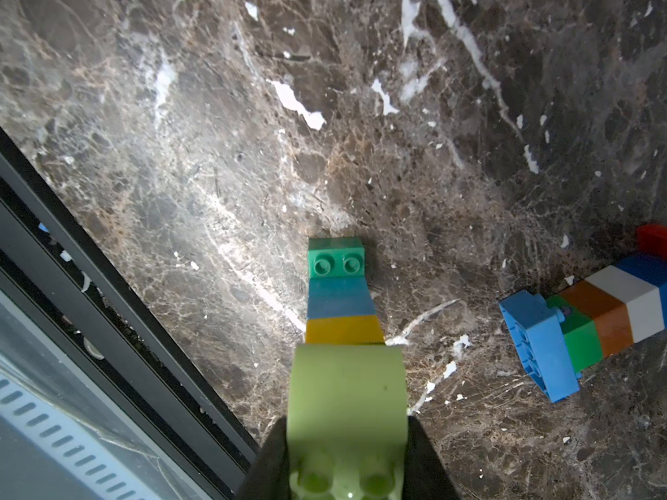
Camera-to-light green lego brick at 347,385 range (cm)? Return JSON.
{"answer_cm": 8.0}
i need the depth for the point at 270,37
[cm] Return JSON.
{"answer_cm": 14.8}
What is the depth separation between the point at 352,134 and the point at 135,470, the farther of the two (cm)? Return JSON.
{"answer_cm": 7.1}
What is the depth value of the point at 255,372 (cm)? Return JSON.
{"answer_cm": 21.3}
What distance separates the point at 177,64 from the camera (cm)? Return JSON.
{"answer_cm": 15.0}
